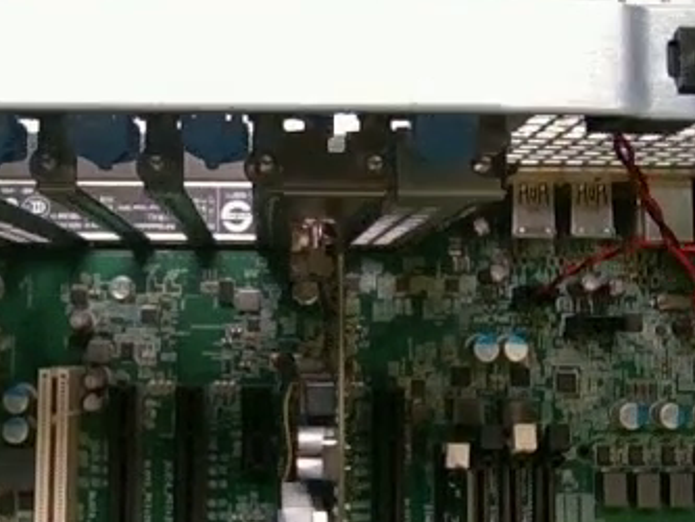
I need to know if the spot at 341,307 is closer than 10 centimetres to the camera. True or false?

false

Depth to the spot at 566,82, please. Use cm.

11.7 centimetres

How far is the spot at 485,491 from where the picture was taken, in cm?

25.9 centimetres

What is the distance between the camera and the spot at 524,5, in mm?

117 millimetres

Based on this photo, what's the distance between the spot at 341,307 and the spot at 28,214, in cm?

10.1 centimetres

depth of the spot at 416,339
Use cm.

26.5 centimetres

